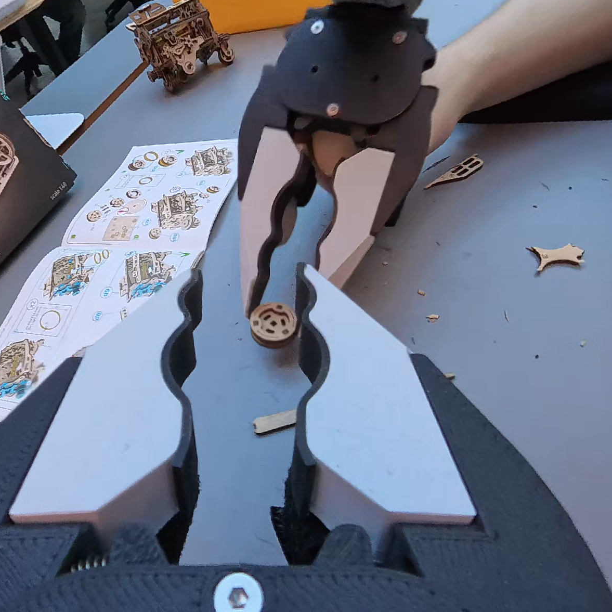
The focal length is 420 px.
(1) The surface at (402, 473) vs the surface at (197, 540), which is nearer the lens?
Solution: The surface at (402, 473).
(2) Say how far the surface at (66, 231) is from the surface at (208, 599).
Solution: 373 millimeters.
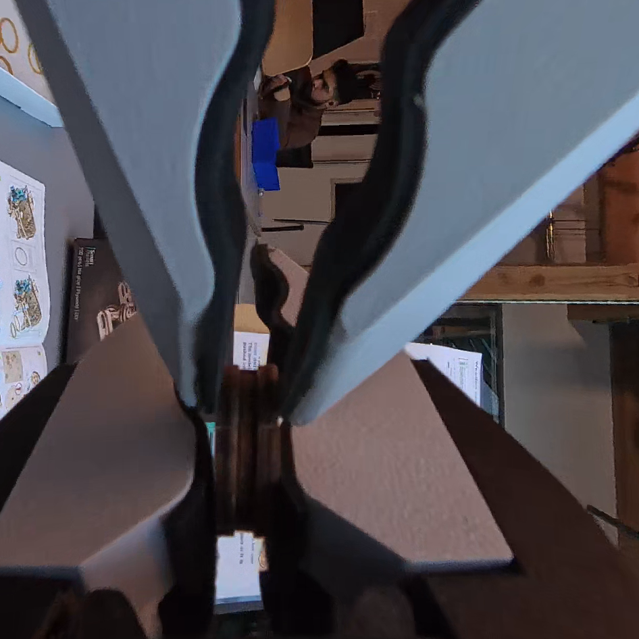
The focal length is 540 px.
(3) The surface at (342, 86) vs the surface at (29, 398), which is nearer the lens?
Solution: The surface at (29, 398).
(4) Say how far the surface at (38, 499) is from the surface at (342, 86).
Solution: 4813 millimeters.
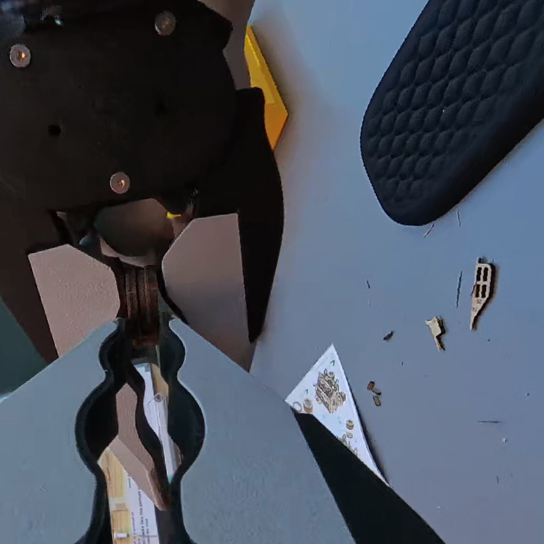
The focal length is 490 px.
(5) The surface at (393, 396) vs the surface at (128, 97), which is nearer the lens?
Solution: The surface at (128, 97).
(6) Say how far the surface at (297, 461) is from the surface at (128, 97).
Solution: 109 millimeters.
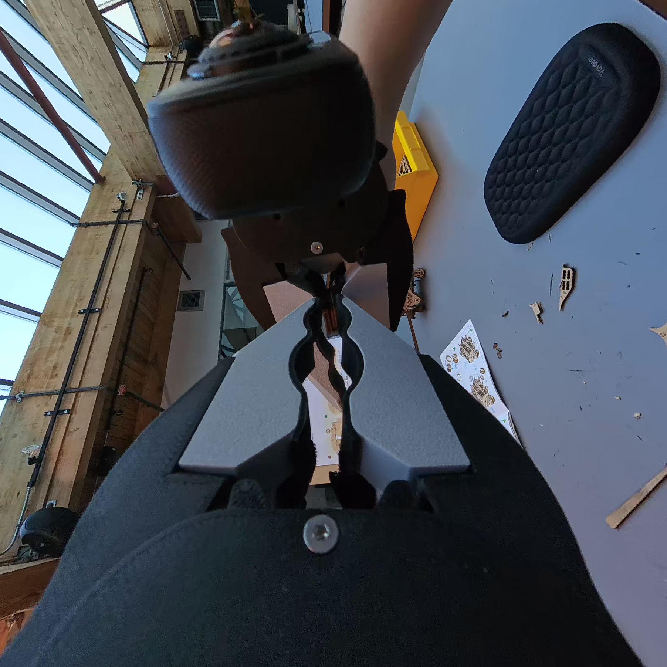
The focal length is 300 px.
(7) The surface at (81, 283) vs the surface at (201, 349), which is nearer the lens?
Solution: The surface at (81, 283).
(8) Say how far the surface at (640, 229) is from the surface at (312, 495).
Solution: 4104 millimeters.
